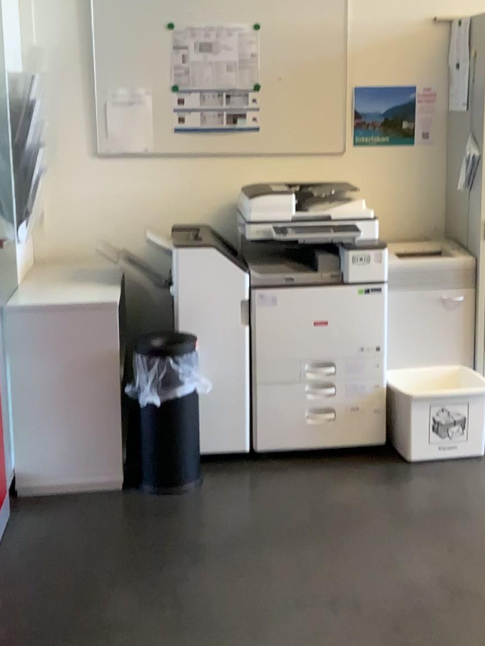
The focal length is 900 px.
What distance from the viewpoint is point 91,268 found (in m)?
4.07

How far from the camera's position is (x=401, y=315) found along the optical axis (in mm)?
4039

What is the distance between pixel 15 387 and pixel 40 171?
45.9 inches

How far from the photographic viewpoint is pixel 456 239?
423 cm

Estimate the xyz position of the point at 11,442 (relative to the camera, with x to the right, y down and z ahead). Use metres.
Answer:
(-0.90, 0.46, 3.61)

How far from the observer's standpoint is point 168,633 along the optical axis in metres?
2.74

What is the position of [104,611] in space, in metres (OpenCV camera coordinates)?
(-0.42, 0.88, 2.86)

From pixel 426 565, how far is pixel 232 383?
3.80ft

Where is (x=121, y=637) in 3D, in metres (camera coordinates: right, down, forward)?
(-0.35, 0.91, 2.72)

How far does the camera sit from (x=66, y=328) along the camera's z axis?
3527 mm

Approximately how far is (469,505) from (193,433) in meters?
1.11

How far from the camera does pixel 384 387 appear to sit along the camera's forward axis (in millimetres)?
3915

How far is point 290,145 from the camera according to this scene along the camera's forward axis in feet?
14.2

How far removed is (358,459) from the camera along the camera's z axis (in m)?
3.96

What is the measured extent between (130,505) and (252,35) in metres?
2.19

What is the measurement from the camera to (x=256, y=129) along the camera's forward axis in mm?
4275
